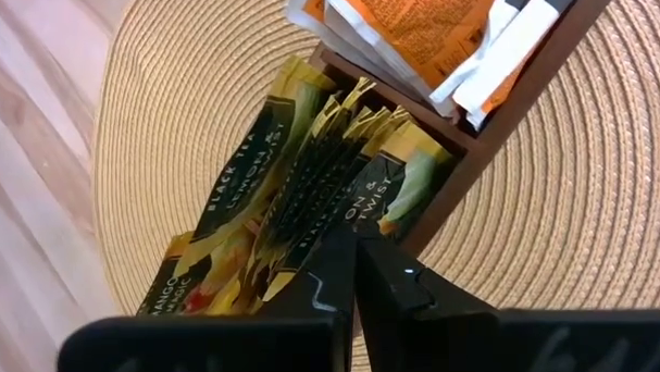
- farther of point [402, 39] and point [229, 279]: Point [229, 279]
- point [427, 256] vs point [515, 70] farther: Point [427, 256]
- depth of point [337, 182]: 12.1 centimeters
